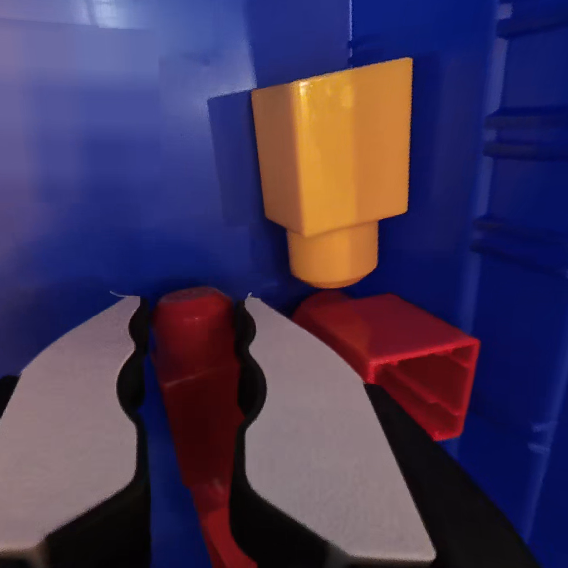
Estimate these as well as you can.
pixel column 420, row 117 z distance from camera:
13 centimeters
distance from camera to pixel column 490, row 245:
12 centimeters
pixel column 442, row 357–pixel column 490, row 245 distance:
3 centimeters
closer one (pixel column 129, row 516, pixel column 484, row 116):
Pixel column 129, row 516
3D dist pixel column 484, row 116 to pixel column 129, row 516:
11 centimeters
